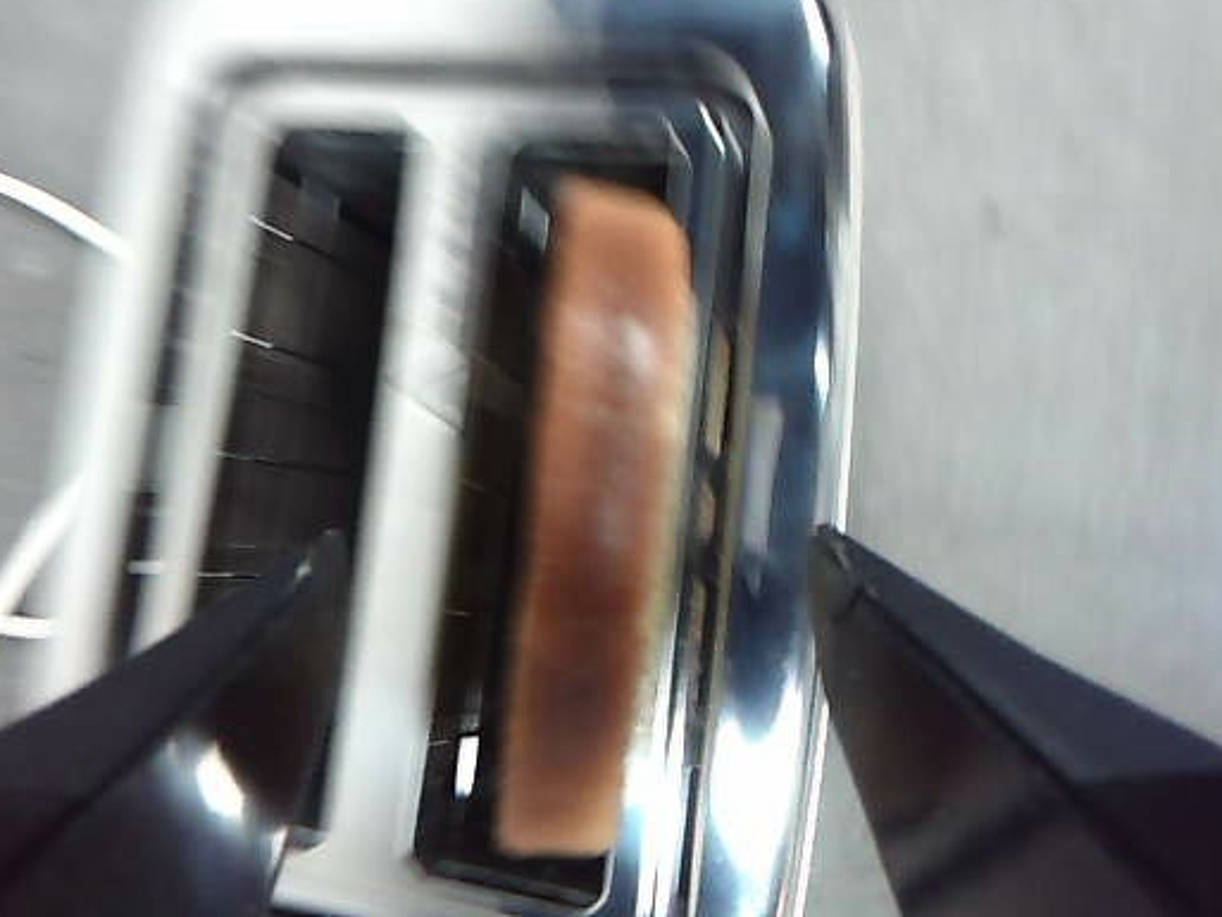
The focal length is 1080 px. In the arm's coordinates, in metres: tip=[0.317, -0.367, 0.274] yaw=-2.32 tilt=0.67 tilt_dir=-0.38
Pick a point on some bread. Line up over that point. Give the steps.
Bread: pixel (596, 489)
Where the gripper would land: (678, 587)
Offset right in the image ≈ -0.014 m
Offset up in the image ≈ 0.017 m
Image right, in the arm's axes = (cos(yaw), sin(yaw)) = (cos(-2.32), sin(-2.32)) = (-0.681, -0.732)
Image up, in the arm's axes = (-sin(yaw), cos(yaw)) = (0.732, -0.681)
Move = offset right × image right + offset up × image up = -0.014 × (-0.681, -0.732) + 0.017 × (0.732, -0.681) = (0.022, -0.001) m
New position = tip + move = (0.317, -0.367) + (0.022, -0.001) = (0.339, -0.368) m
Length of the move = √(0.022² + (-0.001)²) = 0.022 m
Lined up before moving (within 0.02 m)? 0.022 ≥ 0.02, so no
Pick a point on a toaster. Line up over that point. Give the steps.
Toaster: pixel (320, 13)
Where the gripper would land: (678, 587)
Offset right in the image ≈ -0.075 m
Offset up in the image ≈ 0.125 m
Image right, in the arm's axes = (cos(yaw), sin(yaw)) = (cos(-2.32), sin(-2.32)) = (-0.681, -0.732)
Image up, in the arm's axes = (-sin(yaw), cos(yaw)) = (0.732, -0.681)
Move = offset right × image right + offset up × image up = -0.075 × (-0.681, -0.732) + 0.125 × (0.732, -0.681) = (0.143, -0.030) m
New position = tip + move = (0.317, -0.367) + (0.143, -0.030) = (0.460, -0.397) m
Length of the move = √(0.143² + (-0.030)²) = 0.146 m
Lined up before moving (within 0.02 m)? 0.146 ≥ 0.02, so no
